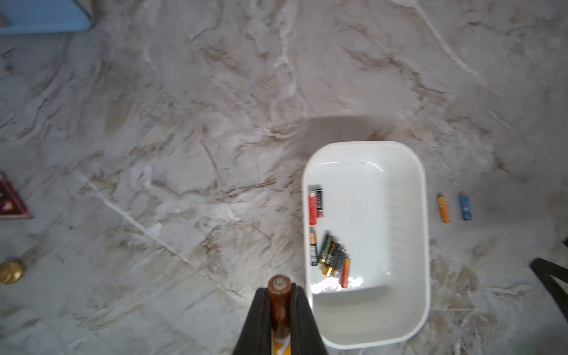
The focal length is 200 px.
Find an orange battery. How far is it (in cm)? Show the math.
Location: (443, 209)
Opposite edges: (439, 193), (447, 223)
Apparent span = √((447 − 439)² + (223 − 193)²) = 31 px
Physical span ≈ 5.0 cm
Depth = focal length × physical span ÷ apparent span = 200 × 5.0 ÷ 31 = 32.3 cm
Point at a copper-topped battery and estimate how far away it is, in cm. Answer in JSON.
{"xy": [280, 310], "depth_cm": 9.1}
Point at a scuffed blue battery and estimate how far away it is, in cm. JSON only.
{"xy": [464, 206], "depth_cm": 34.7}
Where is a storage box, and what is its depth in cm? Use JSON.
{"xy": [408, 245], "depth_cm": 29.9}
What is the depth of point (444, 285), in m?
0.342
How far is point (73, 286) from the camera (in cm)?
27.8
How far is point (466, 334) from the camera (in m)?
0.346
